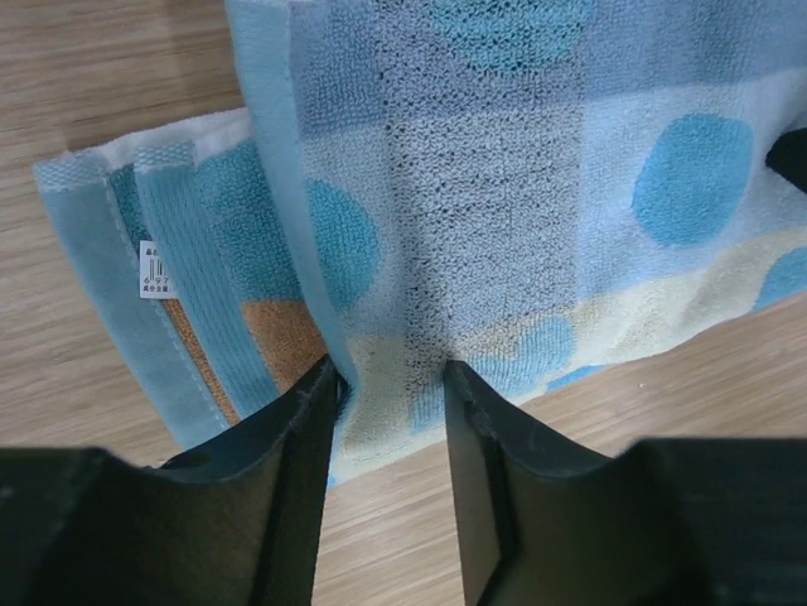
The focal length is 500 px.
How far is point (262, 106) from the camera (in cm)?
11.9
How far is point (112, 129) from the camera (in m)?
0.121
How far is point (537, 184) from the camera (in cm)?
14.8
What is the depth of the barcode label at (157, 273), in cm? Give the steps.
Physical span ≈ 1.4 cm
Opposite edges: (157, 248), (158, 298)
Span in pixels = √((158 - 157)² + (298 - 248)²) = 50 px
Distance = focal length · physical span / span in pixels = 500 · 1.4 / 50 = 14.0 cm
